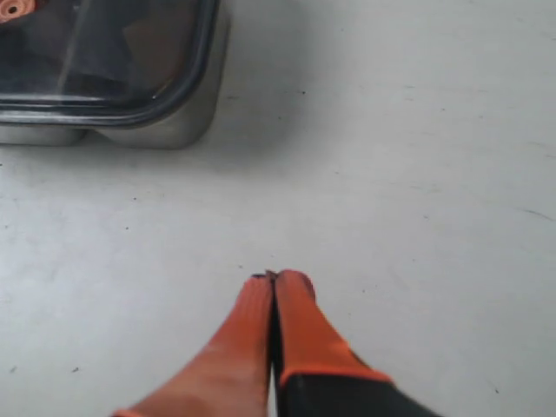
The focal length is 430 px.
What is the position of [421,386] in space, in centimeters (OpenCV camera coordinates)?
(7.4, 10.0, 22.0)

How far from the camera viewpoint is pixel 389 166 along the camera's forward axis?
0.266m

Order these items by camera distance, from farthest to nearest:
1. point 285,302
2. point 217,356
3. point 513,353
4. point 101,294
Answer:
point 101,294 → point 513,353 → point 285,302 → point 217,356

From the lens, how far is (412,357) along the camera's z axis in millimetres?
225

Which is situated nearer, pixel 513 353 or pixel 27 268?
pixel 513 353

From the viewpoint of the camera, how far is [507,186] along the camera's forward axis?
0.822ft

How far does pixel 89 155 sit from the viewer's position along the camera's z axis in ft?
0.990

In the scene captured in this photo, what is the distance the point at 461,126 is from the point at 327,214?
100 mm

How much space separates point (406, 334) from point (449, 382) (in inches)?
1.16

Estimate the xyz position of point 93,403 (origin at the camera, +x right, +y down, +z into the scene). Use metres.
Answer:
(-0.102, 0.119, 0.241)

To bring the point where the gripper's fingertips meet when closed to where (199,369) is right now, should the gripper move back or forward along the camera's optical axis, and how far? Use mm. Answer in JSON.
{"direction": "back", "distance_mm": 48}

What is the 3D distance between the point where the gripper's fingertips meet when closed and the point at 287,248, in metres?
0.136

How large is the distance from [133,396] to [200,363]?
0.197 m

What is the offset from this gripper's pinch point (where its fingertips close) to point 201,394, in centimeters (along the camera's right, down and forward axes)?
(-1.1, -0.2, -5.6)

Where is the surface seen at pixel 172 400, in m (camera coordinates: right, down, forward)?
(-0.015, 0.030, 0.062)

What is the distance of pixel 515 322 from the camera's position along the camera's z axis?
0.736ft

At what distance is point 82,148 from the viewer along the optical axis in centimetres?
30.5

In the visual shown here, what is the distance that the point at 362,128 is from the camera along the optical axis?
27.8 cm

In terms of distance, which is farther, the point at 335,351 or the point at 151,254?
the point at 151,254

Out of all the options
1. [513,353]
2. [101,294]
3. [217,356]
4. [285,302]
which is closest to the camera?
[217,356]

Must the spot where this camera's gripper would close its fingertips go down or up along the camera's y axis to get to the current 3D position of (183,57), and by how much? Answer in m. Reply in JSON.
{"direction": "up", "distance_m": 0.105}

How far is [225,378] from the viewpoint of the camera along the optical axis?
69 millimetres

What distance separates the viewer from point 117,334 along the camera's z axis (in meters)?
0.253

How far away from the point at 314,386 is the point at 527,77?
0.276 metres

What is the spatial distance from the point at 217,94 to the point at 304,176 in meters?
0.089
